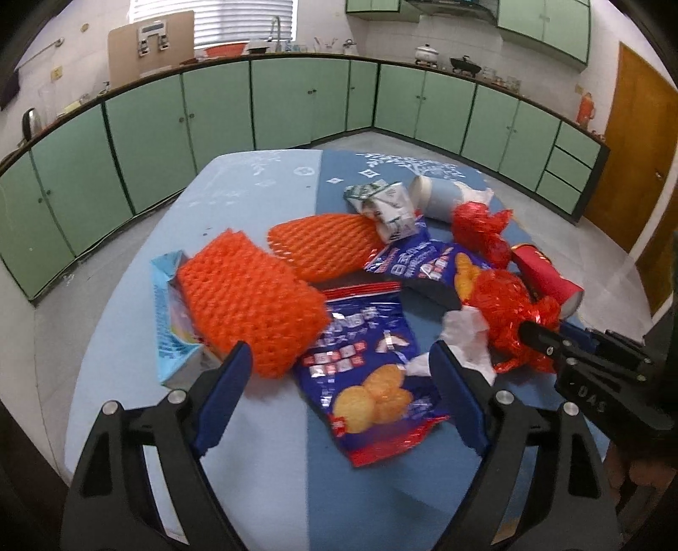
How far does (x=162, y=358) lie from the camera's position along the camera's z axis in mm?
129

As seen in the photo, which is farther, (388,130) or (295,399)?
(388,130)

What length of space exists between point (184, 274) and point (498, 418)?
0.681ft

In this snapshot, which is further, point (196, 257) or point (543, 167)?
point (543, 167)

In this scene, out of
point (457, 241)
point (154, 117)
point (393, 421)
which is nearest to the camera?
point (393, 421)

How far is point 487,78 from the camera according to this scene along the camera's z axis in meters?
1.441

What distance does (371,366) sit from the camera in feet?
0.546

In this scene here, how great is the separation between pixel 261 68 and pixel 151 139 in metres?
0.789

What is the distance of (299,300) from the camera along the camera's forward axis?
0.515 ft

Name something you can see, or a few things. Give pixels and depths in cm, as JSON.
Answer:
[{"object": "blue snack bag", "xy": [365, 365], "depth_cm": 16.7}]

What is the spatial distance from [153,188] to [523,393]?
5.416 ft

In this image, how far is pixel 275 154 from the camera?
1.460ft

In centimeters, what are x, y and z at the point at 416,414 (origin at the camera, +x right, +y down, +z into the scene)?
(4.8, 8.8, 14.6)

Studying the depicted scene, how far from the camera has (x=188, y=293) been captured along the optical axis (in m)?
0.165

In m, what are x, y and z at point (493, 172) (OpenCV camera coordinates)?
(1.302, -0.909, 1.830)

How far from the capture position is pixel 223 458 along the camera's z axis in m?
0.127

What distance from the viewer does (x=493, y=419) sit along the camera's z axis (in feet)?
0.202

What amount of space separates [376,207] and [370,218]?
2.3 centimetres
